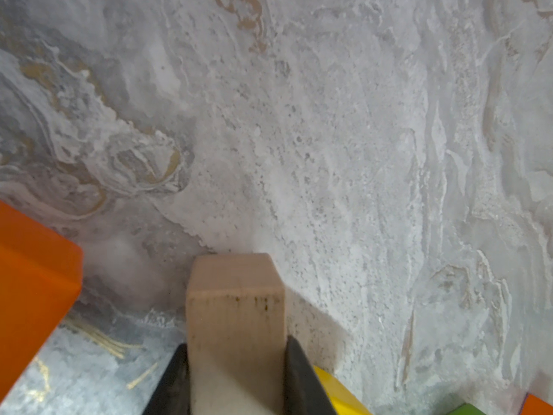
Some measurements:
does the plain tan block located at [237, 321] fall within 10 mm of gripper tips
no
